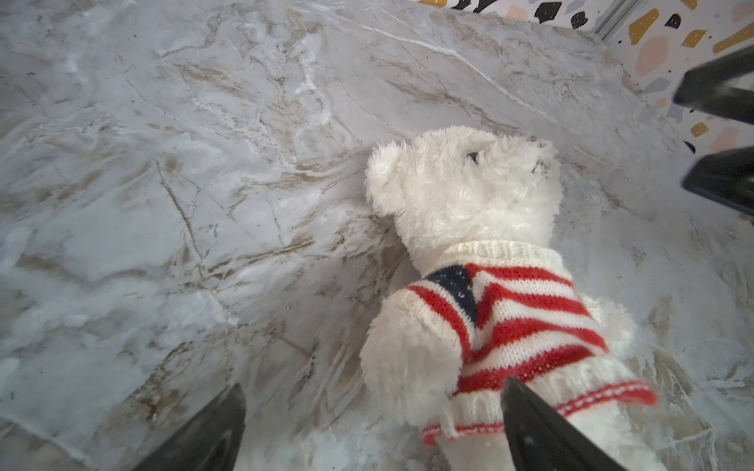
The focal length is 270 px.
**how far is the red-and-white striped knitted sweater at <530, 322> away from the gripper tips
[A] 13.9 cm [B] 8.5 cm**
[B]

